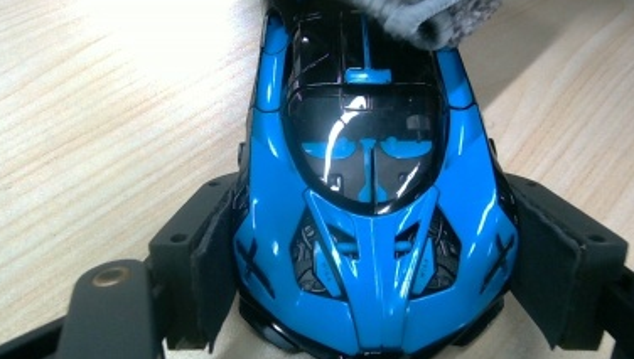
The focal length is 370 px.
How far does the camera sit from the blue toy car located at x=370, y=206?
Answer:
0.075 m from the camera.
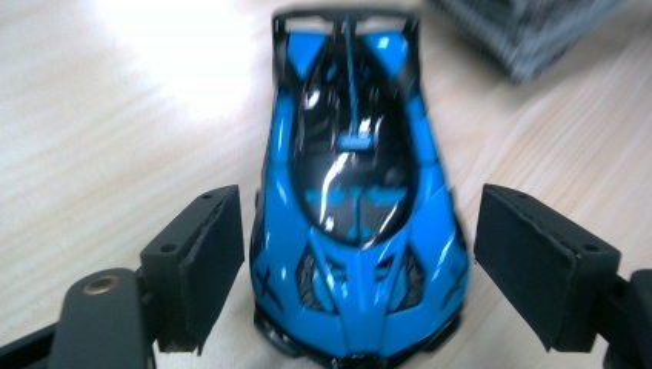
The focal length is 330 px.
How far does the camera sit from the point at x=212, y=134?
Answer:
0.156 m from the camera.
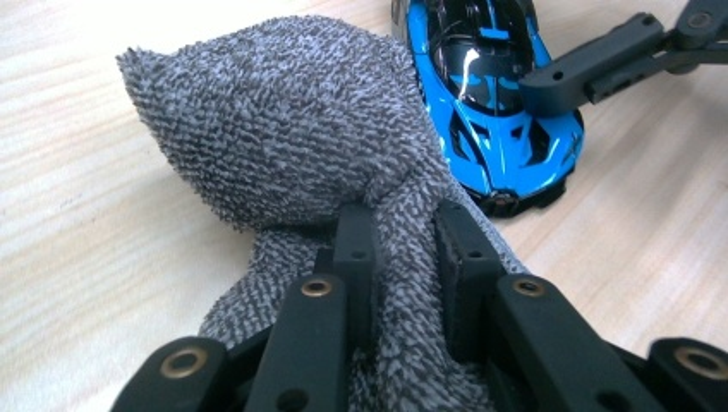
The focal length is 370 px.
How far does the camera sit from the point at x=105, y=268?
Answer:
0.111 m from the camera.
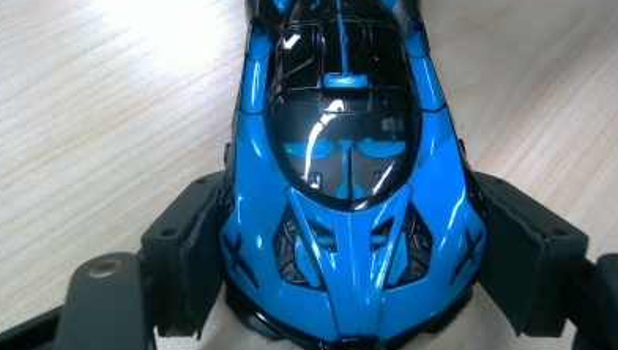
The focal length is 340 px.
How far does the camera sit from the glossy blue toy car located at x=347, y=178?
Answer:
0.078 m from the camera.
